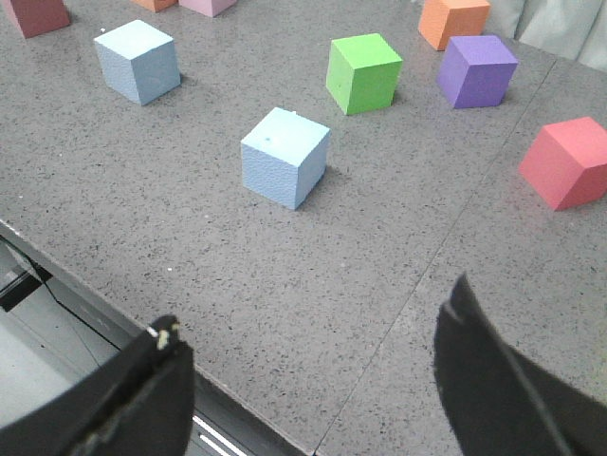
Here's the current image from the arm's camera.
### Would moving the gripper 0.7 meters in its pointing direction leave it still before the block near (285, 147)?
no

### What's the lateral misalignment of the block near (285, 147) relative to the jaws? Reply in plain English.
The left/right gap between the gripper fingers and the block near (285, 147) measures 0.018 meters to the left.

